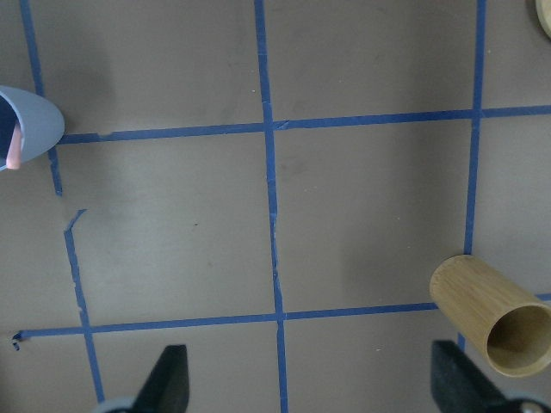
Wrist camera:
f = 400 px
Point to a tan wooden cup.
491,318

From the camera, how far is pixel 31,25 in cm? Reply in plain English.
About 41.9 centimeters from the camera.

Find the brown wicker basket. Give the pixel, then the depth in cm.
I can't spot any brown wicker basket.

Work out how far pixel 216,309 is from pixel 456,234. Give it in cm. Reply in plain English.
Estimated: 31.3 centimeters.

